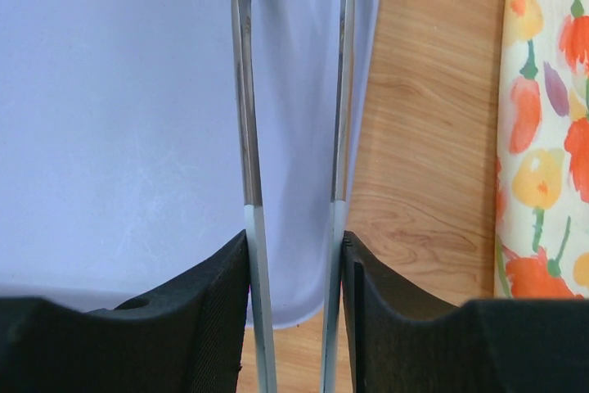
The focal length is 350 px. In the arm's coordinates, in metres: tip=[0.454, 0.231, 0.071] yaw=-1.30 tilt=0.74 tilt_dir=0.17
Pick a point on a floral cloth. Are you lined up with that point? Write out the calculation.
Floral cloth: pixel (582, 123)
Going straight down, the gripper lands at: (294, 218)
Error right in the picture ≈ 0.158 m
Error up in the picture ≈ 0.053 m
Picture right, in the arm's axes = (cos(yaw), sin(yaw)) = (cos(-1.30), sin(-1.30)) = (0.267, -0.964)
Picture up, in the arm's axes = (-sin(yaw), cos(yaw)) = (0.964, 0.267)
Move = error right × picture right + error up × picture up = 0.158 × (0.267, -0.964) + 0.053 × (0.964, 0.267) = (0.093, -0.138) m
Target = tip + move = (0.454, 0.231) + (0.093, -0.138) = (0.547, 0.093) m
Length of the move = √(0.093² + (-0.138)²) = 0.166 m
Lined up (within 0.02 m)? 0.166 ≥ 0.02, so no
